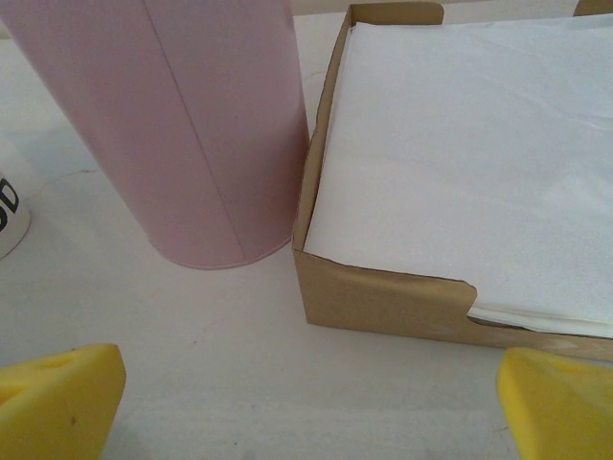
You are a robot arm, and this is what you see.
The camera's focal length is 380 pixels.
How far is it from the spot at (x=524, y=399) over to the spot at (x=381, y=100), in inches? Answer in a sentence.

distance from the spot at (x=524, y=399) to the spot at (x=381, y=100) is roughly 6.1 in

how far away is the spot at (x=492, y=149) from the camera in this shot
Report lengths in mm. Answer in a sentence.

Measured from the camera, the spot at (x=492, y=149) is 168 mm away.

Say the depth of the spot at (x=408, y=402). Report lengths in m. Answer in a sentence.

The spot at (x=408, y=402) appears at a camera distance of 0.147 m.

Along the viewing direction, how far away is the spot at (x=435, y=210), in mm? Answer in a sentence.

In camera coordinates, the spot at (x=435, y=210) has a depth of 151 mm.

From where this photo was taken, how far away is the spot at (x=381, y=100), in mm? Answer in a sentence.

The spot at (x=381, y=100) appears at a camera distance of 198 mm.

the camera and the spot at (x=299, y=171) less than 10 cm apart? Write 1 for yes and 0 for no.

0

